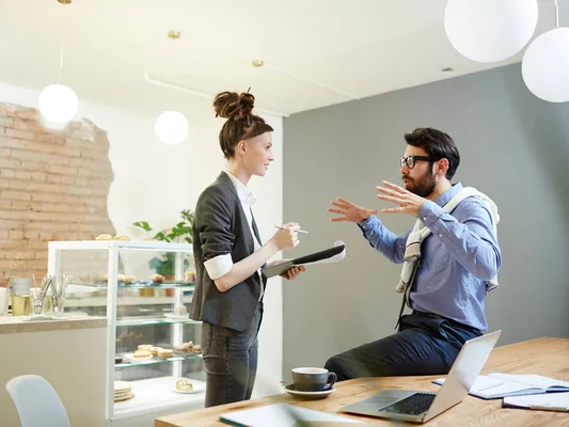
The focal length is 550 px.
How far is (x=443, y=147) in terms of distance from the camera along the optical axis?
2.00 metres

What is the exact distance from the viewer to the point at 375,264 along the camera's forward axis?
4.64 metres

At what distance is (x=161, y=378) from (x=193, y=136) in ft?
10.0

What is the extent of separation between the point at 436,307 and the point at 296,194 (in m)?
3.66

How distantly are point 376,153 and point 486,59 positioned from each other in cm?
284

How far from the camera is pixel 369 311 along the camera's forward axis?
15.1ft

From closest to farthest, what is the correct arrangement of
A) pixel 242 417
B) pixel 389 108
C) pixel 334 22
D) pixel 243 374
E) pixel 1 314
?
pixel 242 417
pixel 243 374
pixel 1 314
pixel 334 22
pixel 389 108

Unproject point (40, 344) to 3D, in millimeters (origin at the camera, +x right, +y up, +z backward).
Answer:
(-1154, -618, -2599)

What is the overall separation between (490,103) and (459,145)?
1.22ft

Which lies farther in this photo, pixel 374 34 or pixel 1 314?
pixel 374 34

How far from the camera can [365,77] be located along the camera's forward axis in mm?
4381

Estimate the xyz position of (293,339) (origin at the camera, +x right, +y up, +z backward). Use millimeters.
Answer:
(81, -1208, -5291)

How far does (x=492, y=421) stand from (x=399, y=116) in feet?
12.6

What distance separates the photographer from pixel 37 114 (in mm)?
4782

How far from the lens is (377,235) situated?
2.19 meters

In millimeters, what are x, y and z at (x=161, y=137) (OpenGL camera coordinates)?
(-786, 489, -3536)

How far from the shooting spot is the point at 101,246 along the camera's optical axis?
2.98 m

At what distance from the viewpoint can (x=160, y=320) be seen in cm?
325

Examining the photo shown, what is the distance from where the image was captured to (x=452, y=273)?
70.6 inches

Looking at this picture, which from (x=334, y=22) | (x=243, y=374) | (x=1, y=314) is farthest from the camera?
(x=334, y=22)

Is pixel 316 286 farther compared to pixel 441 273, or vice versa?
pixel 316 286

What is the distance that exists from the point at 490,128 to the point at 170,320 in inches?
103

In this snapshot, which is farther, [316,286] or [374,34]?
[316,286]
